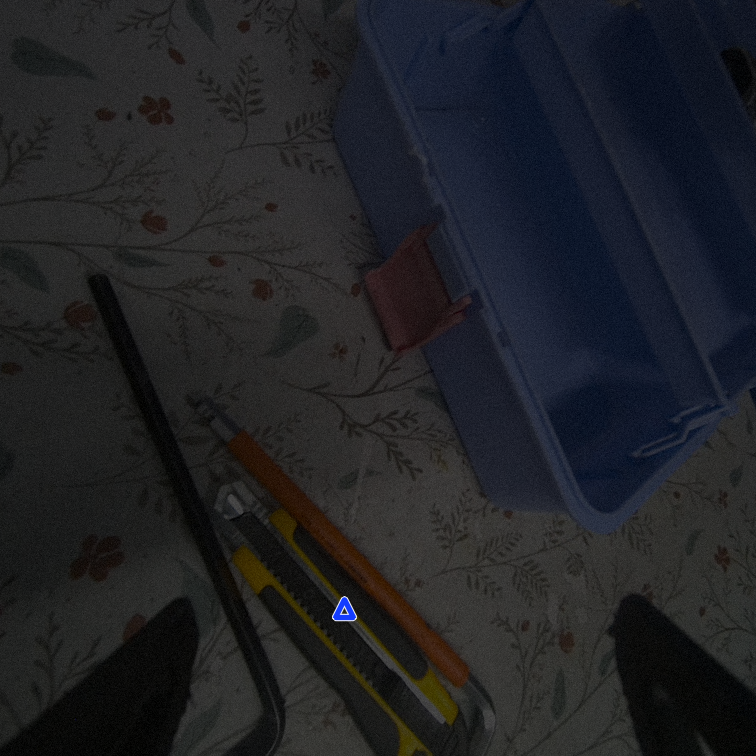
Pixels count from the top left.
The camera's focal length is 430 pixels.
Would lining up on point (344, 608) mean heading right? No.
